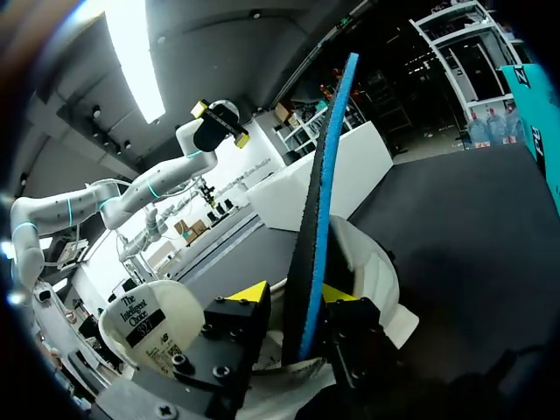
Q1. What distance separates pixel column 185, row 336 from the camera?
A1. Around 9.2 centimetres

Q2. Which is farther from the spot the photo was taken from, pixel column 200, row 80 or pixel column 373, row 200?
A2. Pixel column 200, row 80

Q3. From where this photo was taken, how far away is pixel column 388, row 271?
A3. Around 11.9 centimetres

